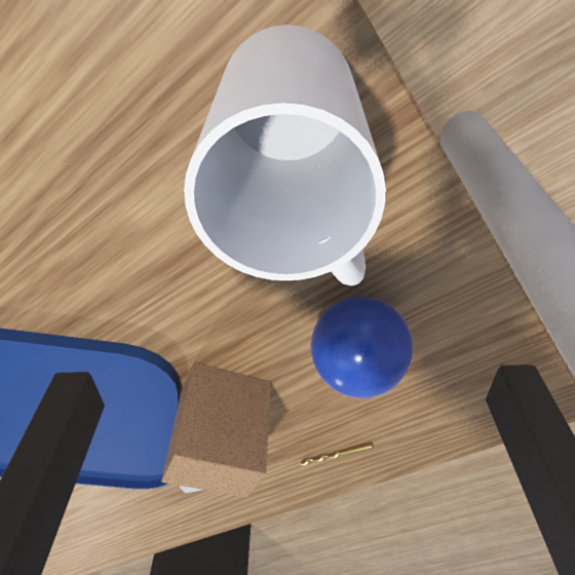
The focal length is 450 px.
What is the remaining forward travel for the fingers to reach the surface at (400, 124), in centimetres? It's 15.8 cm.
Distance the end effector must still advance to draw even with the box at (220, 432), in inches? The box at (220, 432): 4.4 in.
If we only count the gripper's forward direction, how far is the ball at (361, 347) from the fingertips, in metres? Around 0.107 m to go.
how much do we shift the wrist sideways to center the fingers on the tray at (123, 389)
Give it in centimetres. Roughly 14.1 cm left for the tray at (123, 389).
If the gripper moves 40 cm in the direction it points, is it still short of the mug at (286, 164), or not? nope
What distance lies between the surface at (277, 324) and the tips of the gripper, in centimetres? 21.5 cm away.
